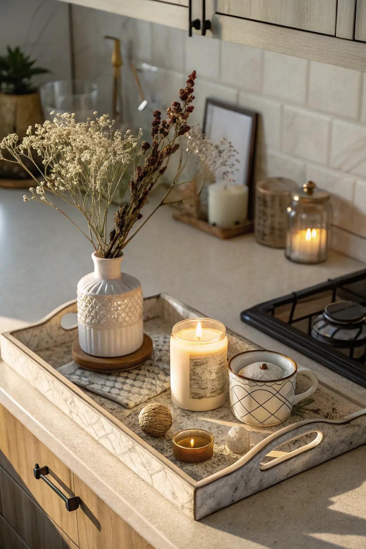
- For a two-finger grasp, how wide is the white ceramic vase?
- 0.09 m
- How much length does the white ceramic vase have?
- 0.14 m
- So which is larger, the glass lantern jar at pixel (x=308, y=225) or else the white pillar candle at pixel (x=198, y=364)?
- the glass lantern jar
